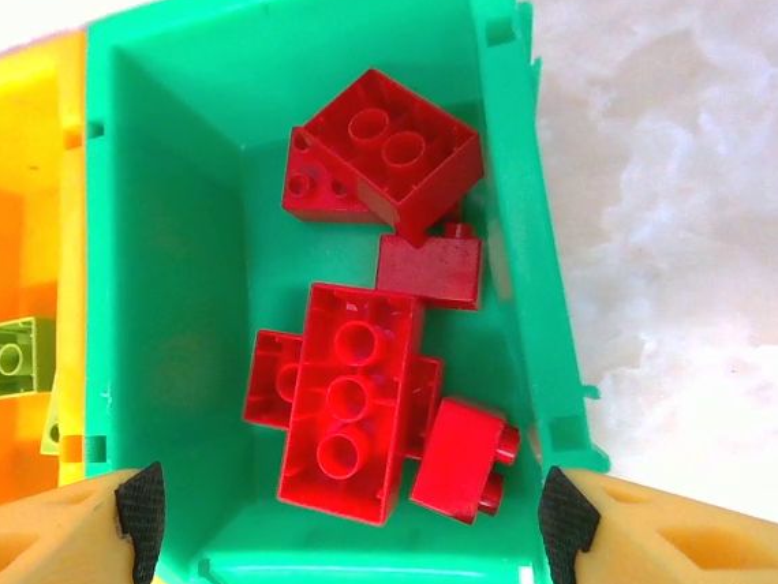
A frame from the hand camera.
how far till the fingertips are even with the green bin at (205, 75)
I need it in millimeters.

Approximately 114 millimeters.

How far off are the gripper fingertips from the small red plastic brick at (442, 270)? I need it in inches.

The gap is 3.4 inches.

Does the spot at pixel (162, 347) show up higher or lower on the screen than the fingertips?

In the picture, the spot at pixel (162, 347) appears higher than the fingertips.

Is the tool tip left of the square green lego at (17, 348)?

Nope

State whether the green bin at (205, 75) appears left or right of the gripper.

I'm going with left.

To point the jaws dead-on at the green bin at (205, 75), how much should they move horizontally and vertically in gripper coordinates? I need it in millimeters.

Aligning the claw with the green bin at (205, 75) in the gripper frame takes 45 millimeters to the left and 61 millimeters up.

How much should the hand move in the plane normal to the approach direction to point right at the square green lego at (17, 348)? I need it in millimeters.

Move 140 millimeters to the left and 47 millimeters down.

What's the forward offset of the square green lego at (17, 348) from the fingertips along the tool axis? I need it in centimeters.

12.5 centimeters from the fingertips.

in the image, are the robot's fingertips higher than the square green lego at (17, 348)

Nope.

